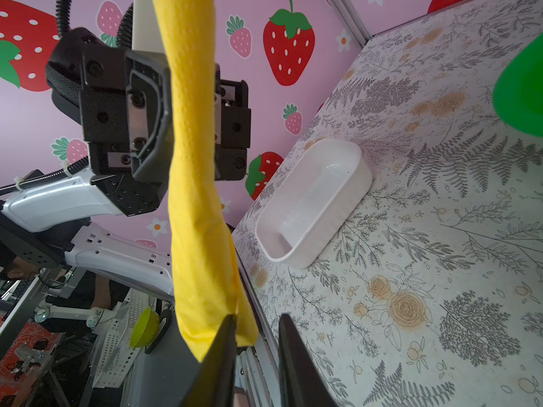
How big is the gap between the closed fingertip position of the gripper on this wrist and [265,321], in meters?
0.375

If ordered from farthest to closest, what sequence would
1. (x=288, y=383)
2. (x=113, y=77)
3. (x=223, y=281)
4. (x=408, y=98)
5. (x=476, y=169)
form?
(x=408, y=98), (x=476, y=169), (x=113, y=77), (x=223, y=281), (x=288, y=383)

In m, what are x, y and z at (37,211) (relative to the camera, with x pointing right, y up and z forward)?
(-0.310, -0.010, 0.283)

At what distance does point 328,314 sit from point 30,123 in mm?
764

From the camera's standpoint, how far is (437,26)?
0.504m

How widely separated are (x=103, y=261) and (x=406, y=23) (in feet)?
2.812

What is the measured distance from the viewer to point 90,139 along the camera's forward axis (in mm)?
125

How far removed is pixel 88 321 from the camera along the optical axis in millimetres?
1053

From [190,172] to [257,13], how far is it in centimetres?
73.6

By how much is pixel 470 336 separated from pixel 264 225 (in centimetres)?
35.4

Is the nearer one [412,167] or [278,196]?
[412,167]

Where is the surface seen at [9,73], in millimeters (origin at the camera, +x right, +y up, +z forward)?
(-592, 276, 471)

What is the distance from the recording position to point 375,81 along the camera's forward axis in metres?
0.567

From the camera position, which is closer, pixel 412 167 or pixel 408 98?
pixel 412 167

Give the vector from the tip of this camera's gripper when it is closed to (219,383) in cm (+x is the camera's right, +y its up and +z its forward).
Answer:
(-0.7, 0.3, -3.3)

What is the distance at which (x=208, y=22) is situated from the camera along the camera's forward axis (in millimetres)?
57

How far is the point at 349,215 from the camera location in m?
0.415

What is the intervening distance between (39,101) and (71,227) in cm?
38.0

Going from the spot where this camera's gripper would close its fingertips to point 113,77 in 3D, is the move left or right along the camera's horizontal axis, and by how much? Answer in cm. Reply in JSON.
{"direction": "left", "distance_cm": 8.1}

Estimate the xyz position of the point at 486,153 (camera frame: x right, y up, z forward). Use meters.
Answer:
(0.274, 0.061, 0.308)

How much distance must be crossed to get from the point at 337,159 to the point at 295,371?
1.499ft

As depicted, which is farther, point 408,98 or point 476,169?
point 408,98

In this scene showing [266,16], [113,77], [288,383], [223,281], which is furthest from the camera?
[266,16]

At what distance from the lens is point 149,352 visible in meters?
0.700

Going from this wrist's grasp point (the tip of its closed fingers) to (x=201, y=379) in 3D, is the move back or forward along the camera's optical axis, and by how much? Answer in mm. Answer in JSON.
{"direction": "back", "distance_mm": 33}

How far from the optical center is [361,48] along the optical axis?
2.523 feet

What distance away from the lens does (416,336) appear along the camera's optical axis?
10.46 inches
